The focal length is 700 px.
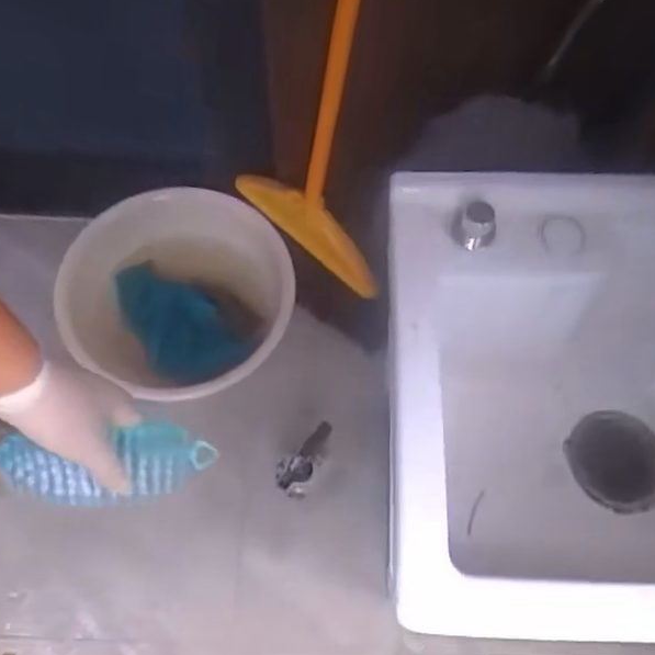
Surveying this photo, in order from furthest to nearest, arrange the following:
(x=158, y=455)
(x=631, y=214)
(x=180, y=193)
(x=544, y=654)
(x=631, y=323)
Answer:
1. (x=180, y=193)
2. (x=544, y=654)
3. (x=631, y=323)
4. (x=631, y=214)
5. (x=158, y=455)

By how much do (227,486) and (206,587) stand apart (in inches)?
4.81

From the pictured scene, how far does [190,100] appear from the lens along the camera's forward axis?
0.946 m

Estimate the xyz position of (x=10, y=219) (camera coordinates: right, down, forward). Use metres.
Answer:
(-0.463, -0.157, 1.019)

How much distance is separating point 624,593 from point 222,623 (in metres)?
0.511

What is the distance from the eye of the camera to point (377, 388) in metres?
0.976

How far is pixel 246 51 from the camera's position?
84.9 cm

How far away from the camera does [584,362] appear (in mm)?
769

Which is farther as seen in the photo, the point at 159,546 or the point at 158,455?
the point at 159,546

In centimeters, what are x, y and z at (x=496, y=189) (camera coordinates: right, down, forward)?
(15.0, -12.3, 62.4)

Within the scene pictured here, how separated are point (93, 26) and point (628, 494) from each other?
81.4cm

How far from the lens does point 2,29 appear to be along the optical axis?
2.772 ft

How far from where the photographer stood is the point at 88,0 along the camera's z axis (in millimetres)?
794

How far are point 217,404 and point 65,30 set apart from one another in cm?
50.9

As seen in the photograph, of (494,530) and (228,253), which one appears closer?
(494,530)

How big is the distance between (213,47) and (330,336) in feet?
1.363

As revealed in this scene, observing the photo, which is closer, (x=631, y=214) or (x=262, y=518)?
(x=631, y=214)

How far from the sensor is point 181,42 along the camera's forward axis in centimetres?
84.8

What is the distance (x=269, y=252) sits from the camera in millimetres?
958

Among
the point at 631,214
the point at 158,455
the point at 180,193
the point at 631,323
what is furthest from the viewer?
the point at 180,193

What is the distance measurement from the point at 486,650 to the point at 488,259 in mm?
497

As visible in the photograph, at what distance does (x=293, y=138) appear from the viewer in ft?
3.281

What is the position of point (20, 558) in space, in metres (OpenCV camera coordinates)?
(-0.377, 0.284, 0.864)
